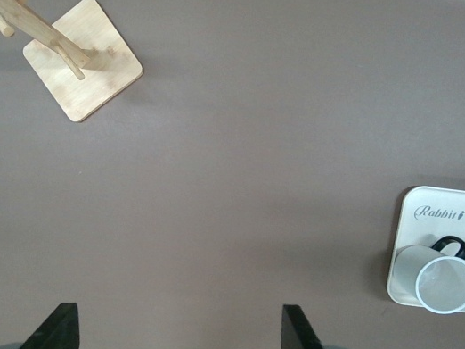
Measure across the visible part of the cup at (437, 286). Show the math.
Actual size ≈ 11.0 cm
Edges: (427, 246), (445, 314)
Size in pixels = √((445 - 427)² + (314 - 246)²) = 70 px
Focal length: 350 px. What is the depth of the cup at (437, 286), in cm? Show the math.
Distance = focal length × actual size / size in pixels = 350 × 11.0 / 70 = 55.0 cm
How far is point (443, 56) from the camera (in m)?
0.592
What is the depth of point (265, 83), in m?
0.612
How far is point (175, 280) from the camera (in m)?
0.656
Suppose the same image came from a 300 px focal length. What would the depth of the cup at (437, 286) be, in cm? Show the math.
Distance = focal length × actual size / size in pixels = 300 × 11.0 / 70 = 47.1 cm
